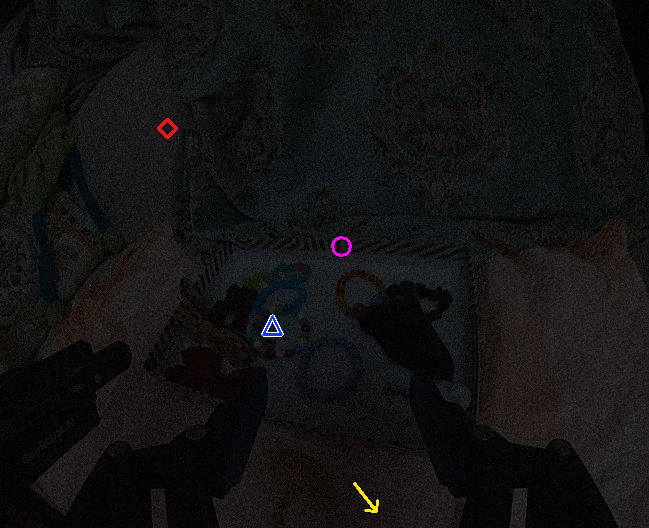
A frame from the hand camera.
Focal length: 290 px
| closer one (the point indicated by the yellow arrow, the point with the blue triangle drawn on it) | the point indicated by the yellow arrow |
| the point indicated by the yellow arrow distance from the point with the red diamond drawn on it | 67.9 centimetres |
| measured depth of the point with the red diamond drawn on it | 48.3 centimetres |
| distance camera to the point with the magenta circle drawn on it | 36.1 centimetres |
